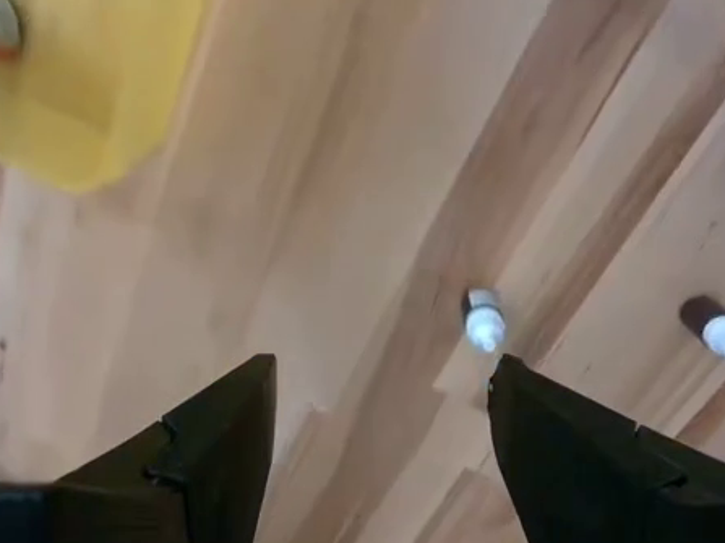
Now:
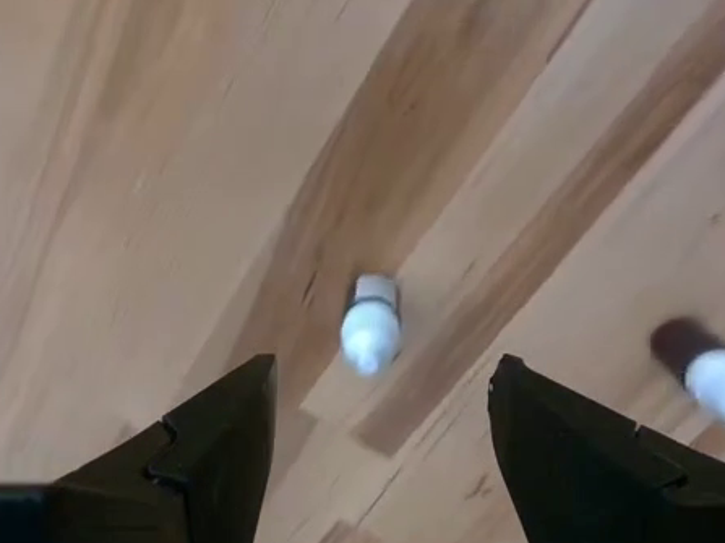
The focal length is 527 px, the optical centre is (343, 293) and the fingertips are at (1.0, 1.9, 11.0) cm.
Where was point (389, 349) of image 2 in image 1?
[500, 335]
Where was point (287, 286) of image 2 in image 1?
[420, 303]
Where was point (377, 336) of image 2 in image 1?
[492, 327]
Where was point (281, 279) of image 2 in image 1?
[416, 299]
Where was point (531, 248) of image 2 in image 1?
[586, 259]
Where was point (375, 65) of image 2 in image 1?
[471, 155]
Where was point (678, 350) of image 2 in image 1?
[696, 318]
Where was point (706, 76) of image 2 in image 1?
[691, 135]
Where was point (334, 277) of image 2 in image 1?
[453, 294]
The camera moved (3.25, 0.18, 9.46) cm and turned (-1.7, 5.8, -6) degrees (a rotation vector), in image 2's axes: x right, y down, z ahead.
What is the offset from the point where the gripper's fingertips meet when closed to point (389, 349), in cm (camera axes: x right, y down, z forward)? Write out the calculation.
Same point in image 1: (500, 335)
Lens distortion: small
Corrected for the turn = (500, 335) rotated by (1.7, -5.8, 6) degrees = (439, 331)
Parallax in x = 439 − 389 = 50 px
Pixels from centre = 439 − 343 = 96 px
Depth = (focal length × move right − pixels from centre × move ahead) ÷ parallax = (527 × 3.25 − 96 × 9.46) ÷ 50 = (1712.75 − 908.16) ÷ 50 = 804.59 ÷ 50 = 16.1 cm
Right of the camera = (x − centre x) × depth ÷ focal length = (389 − 343) × 16.1 ÷ 527 = 1.4 cm
Down from the camera = (y − centre y) × depth ÷ focal length = (349 − 293) × 16.1 ÷ 527 = 1.7 cm
From the fingertips = (right, down, depth) − fingertips = (1.4, 1.7, 16.1) − (1.0, 1.9, 11.0) = (0.4, -0.2, 5.1) cm
Between the fingers? no
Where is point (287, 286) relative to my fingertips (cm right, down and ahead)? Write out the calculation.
Same point in image 1: (420, 303)
Lens distortion: small
Corrected for the turn = (420, 303) rotated by (1.7, -5.8, 6) degrees = (366, 292)
Parallax in x = 366 − 287 = 79 px
Pixels from centre = 366 − 343 = 23 px
Depth = (focal length × move right − pixels from centre × move ahead) ÷ parallax = (527 × 3.25 − 23 × 9.46) ÷ 79 = (1712.75 − 217.58) ÷ 79 = 1495.17 ÷ 79 = 18.9 cm
Right of the camera = (x − centre x) × depth ÷ focal length = (287 − 343) × 18.9 ÷ 527 = -2.0 cm
Down from the camera = (y − centre y) × depth ÷ focal length = (286 − 293) × 18.9 ÷ 527 = -0.3 cm
From the fingertips = (right, down, depth) − fingertips = (-2.0, -0.3, 18.9) − (1.0, 1.9, 11.0) = (-3.0, -2.2, 7.9) cm
Between the fingers? no
